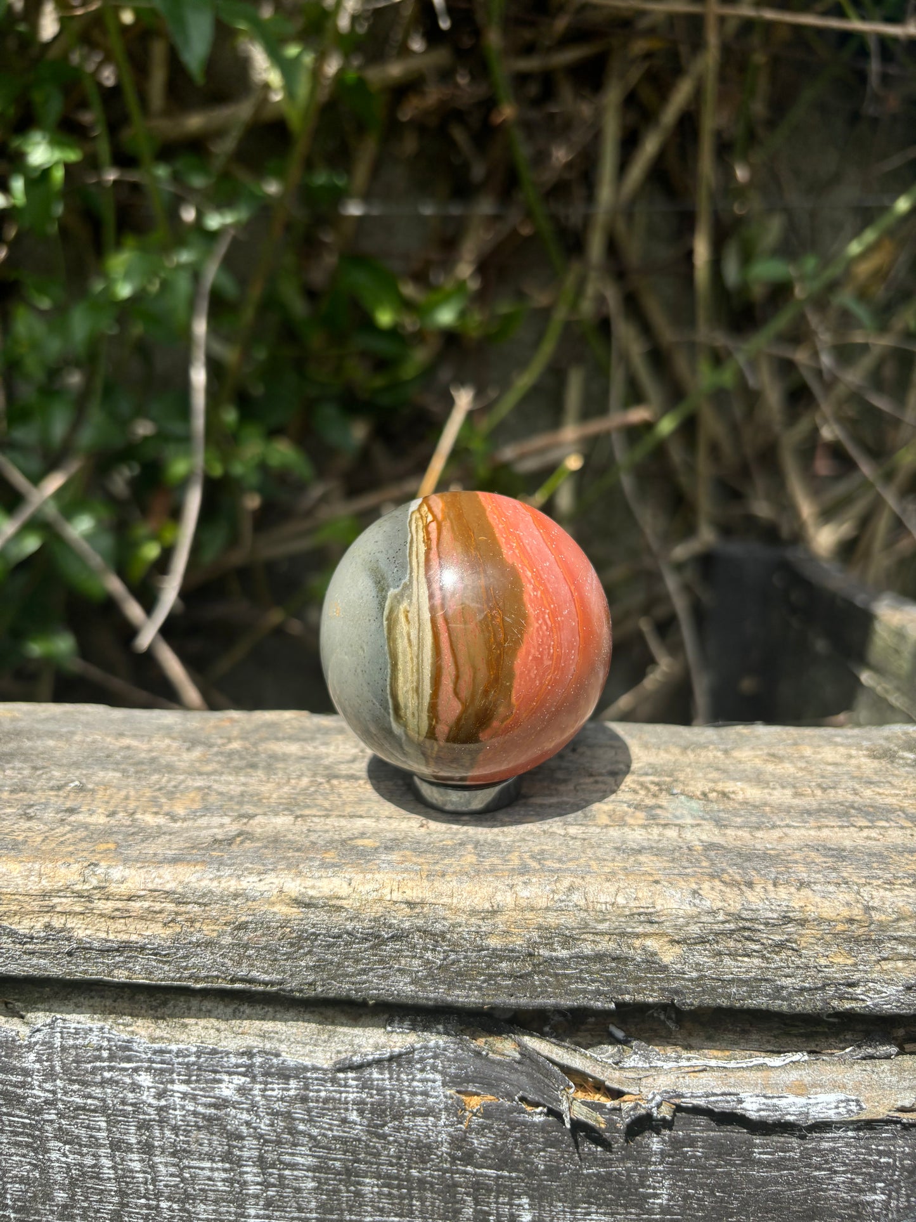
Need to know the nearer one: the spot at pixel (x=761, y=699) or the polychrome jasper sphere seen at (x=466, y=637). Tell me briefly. The polychrome jasper sphere seen at (x=466, y=637).
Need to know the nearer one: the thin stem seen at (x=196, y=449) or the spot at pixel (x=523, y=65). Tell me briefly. The thin stem seen at (x=196, y=449).
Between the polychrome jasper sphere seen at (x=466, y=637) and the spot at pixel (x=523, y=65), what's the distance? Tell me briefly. About 29.0 cm, straight-line.
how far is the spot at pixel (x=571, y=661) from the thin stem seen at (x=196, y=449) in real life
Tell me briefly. It's about 17.0 cm.
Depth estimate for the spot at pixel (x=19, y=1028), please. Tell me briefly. The spot at pixel (x=19, y=1028) sits about 23.3 cm away.
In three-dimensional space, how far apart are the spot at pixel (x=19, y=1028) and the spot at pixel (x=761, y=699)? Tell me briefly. Just about 31.9 cm.
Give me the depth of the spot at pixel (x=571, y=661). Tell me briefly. The spot at pixel (x=571, y=661) sits about 23.1 cm away.
